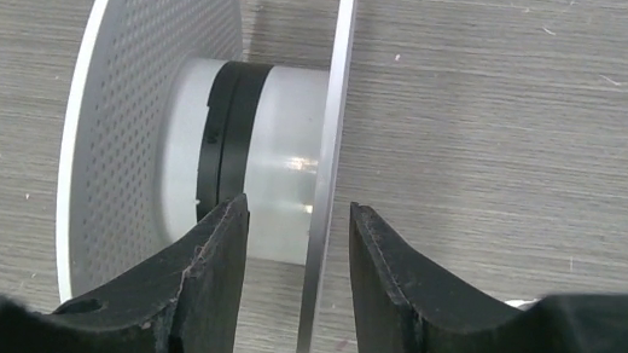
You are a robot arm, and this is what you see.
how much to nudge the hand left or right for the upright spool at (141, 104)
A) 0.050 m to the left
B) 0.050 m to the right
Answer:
A
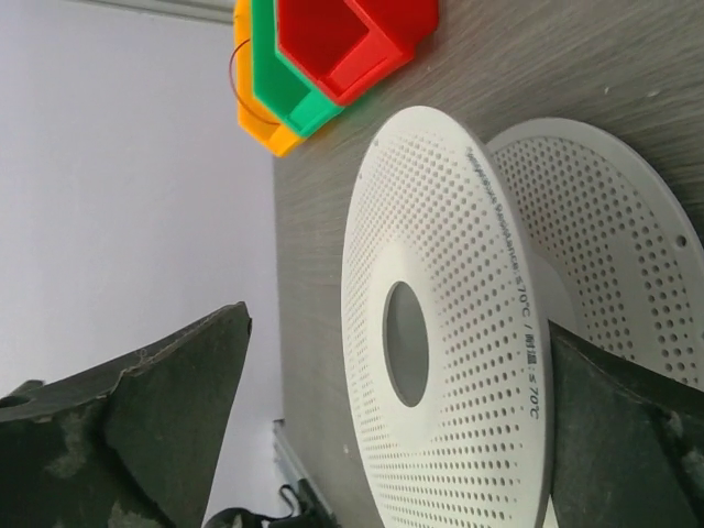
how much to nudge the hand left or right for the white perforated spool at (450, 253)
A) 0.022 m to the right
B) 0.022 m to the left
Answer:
A
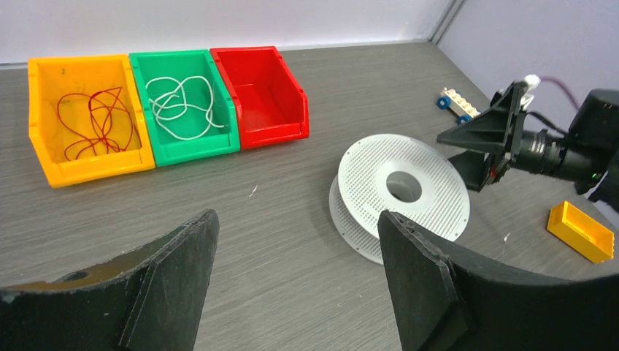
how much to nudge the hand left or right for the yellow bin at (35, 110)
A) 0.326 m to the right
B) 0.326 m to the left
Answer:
B
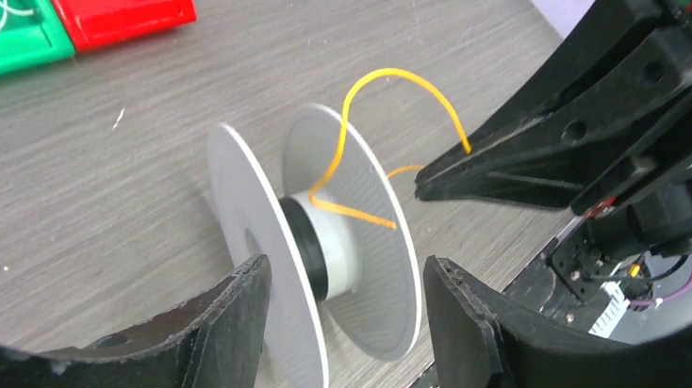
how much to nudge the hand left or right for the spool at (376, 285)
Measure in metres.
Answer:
0.013 m to the right
